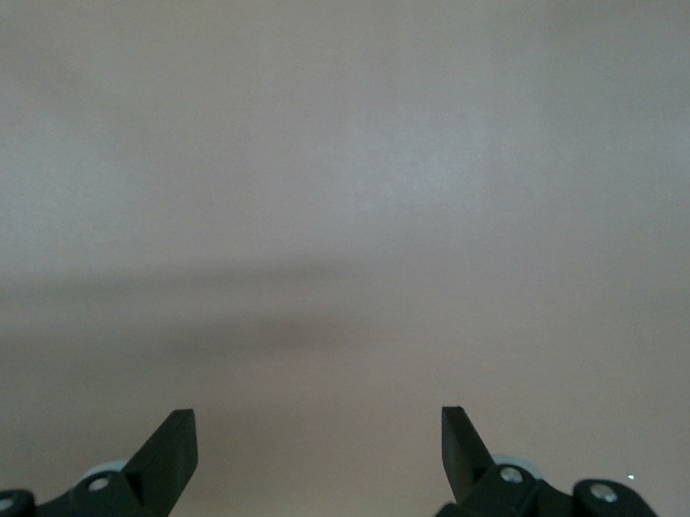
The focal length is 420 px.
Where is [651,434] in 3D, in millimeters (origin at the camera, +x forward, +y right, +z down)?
(646, 475, 273)

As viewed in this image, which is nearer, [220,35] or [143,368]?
[220,35]

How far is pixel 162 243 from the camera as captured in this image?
0.61m

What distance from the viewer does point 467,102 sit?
0.58 m

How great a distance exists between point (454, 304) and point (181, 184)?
0.43 meters

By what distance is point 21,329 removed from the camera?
62.4cm

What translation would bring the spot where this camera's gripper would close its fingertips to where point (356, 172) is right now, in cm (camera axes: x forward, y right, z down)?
(43.1, 2.3, -18.4)

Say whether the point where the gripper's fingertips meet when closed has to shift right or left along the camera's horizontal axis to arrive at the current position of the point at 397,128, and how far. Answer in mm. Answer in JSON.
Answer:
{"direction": "right", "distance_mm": 81}

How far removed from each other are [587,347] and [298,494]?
0.50 meters

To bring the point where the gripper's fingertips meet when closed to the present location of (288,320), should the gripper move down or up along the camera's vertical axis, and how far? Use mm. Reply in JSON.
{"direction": "down", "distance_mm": 30}

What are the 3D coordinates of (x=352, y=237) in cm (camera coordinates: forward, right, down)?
(60.7, 0.6, -3.3)

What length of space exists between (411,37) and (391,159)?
0.550 feet

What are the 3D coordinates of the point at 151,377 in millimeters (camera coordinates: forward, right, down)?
(635, -300, 180)

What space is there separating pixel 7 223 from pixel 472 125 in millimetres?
687

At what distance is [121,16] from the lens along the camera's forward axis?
56.6cm

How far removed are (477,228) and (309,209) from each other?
24.3cm

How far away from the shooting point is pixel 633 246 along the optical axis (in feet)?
1.99

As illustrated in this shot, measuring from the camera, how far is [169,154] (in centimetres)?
59.1

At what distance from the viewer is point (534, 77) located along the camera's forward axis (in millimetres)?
576

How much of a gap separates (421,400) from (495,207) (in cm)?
31.1

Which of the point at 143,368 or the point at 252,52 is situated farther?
the point at 143,368

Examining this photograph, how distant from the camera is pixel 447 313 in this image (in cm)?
62.2

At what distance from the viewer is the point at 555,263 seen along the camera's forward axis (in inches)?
24.02

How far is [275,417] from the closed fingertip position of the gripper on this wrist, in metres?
0.52
